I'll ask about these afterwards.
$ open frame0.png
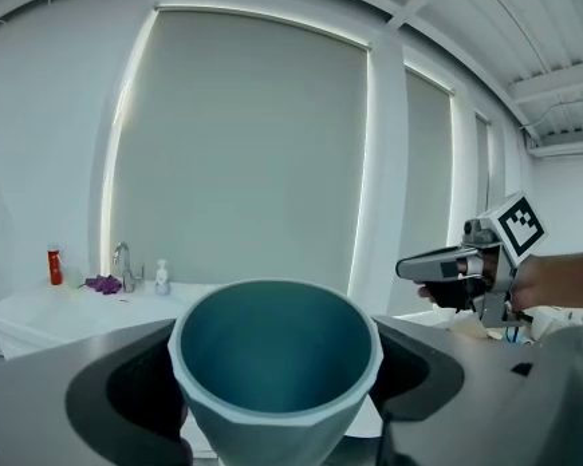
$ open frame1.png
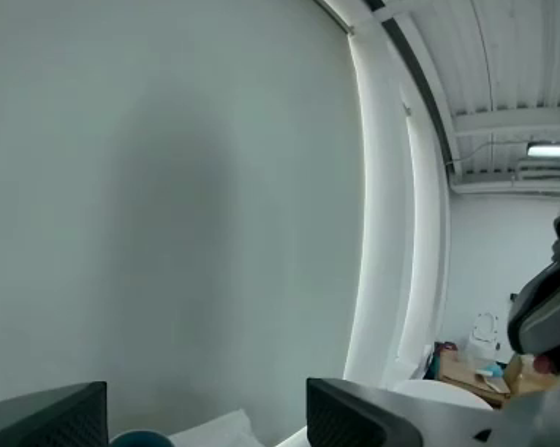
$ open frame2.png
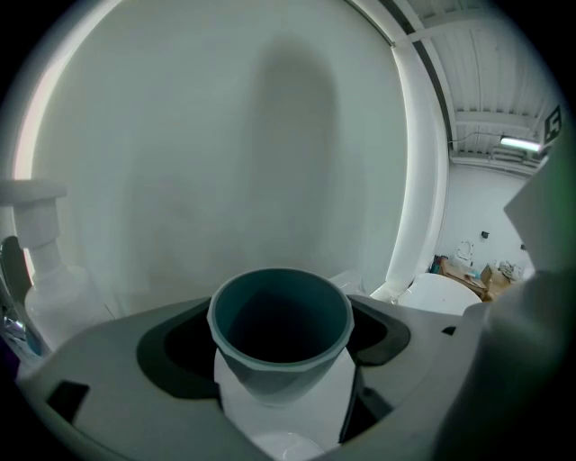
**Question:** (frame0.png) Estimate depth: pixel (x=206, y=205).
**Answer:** About 41.3in from the camera.

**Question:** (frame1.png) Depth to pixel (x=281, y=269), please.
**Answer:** 23.6in from the camera.

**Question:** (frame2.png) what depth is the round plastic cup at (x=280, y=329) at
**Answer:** Approximately 4.0in.

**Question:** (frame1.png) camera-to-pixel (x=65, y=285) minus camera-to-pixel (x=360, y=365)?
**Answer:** About -26.0in.

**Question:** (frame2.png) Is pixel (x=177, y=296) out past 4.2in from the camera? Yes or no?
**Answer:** yes

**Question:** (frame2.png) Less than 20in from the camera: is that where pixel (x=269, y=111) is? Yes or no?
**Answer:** yes

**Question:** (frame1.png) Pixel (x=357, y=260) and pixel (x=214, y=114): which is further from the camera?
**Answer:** That's pixel (x=357, y=260).

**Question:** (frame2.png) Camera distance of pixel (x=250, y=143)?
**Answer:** Close to 9.3in.

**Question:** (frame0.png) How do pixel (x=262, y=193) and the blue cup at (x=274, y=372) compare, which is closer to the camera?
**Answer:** The blue cup at (x=274, y=372), by the look of it.

